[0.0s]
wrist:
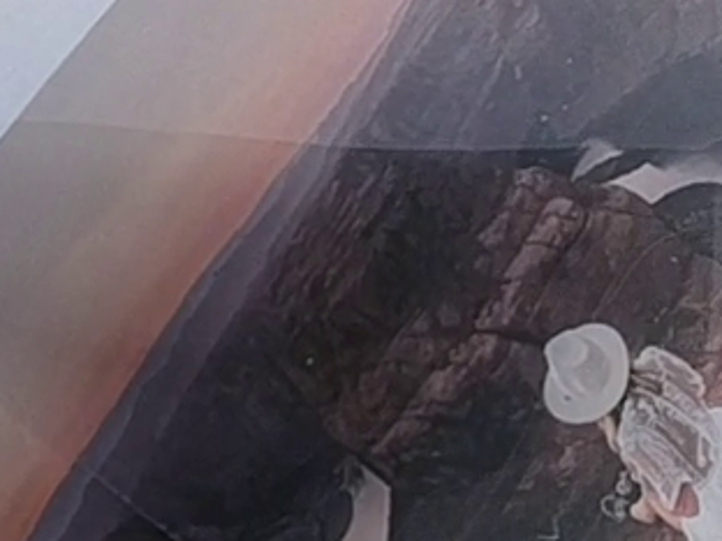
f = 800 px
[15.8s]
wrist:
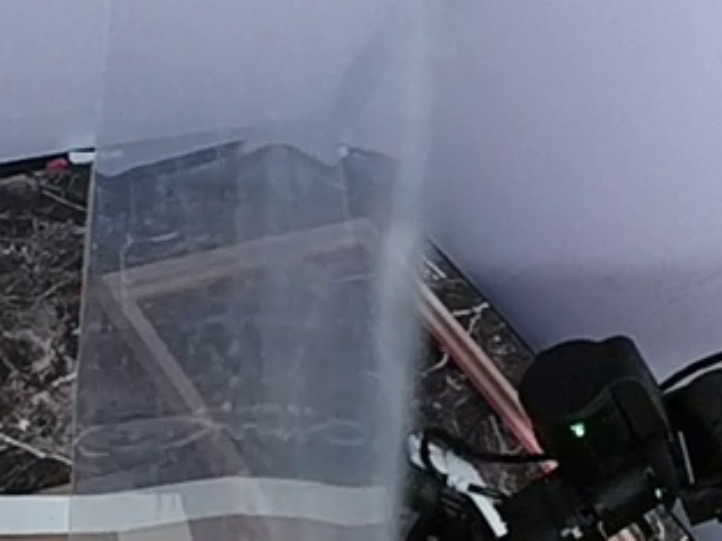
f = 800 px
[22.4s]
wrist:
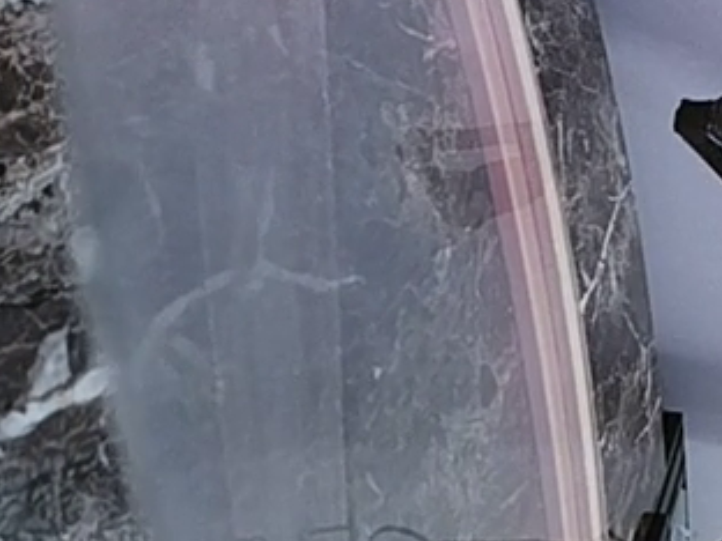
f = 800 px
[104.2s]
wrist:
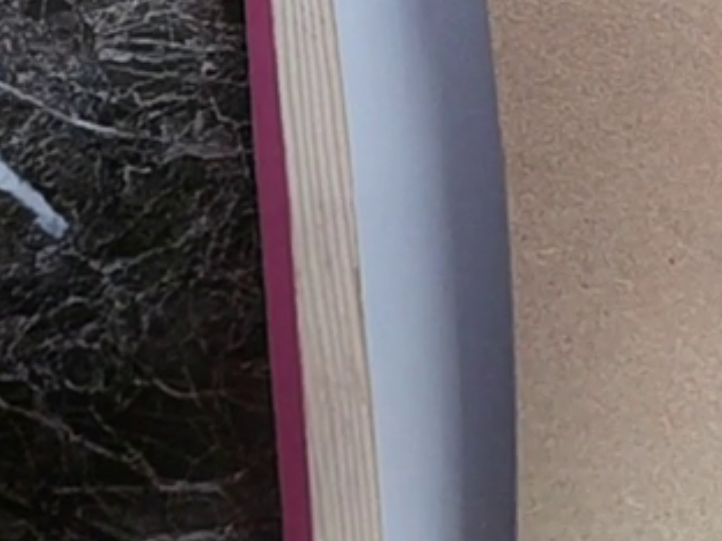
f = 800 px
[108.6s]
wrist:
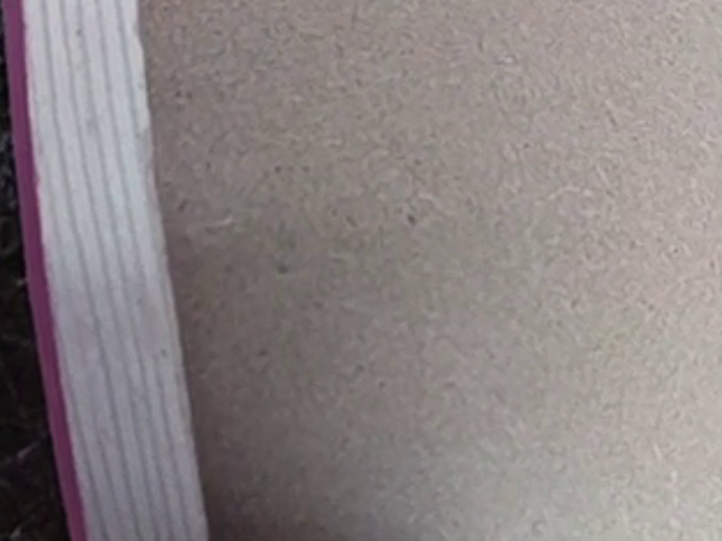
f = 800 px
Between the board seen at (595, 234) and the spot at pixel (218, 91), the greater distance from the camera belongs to the board seen at (595, 234).
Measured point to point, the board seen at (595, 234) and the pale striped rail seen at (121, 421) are 84 mm apart.
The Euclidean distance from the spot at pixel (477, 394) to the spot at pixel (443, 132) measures 40 mm.
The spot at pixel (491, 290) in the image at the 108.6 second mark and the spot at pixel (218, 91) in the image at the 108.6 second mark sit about 51 mm from each other.
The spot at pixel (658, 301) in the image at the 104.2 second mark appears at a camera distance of 156 mm.
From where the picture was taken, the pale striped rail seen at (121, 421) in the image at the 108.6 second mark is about 98 mm away.
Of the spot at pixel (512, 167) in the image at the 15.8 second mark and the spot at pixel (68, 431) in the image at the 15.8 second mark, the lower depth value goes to the spot at pixel (68, 431) in the image at the 15.8 second mark.
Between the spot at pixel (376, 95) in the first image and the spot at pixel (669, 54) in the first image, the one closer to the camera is the spot at pixel (376, 95) in the first image.
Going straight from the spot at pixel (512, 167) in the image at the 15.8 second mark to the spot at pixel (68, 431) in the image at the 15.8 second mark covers 611 mm.
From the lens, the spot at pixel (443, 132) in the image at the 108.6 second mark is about 121 mm away.
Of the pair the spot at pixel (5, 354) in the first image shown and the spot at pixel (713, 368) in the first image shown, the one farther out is the spot at pixel (713, 368) in the first image shown.
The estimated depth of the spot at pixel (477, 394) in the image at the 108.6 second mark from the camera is 120 mm.
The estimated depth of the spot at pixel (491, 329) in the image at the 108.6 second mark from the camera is 122 mm.
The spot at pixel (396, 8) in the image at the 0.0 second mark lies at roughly 178 mm from the camera.
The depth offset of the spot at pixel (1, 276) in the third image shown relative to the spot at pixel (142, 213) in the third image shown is -29 mm.
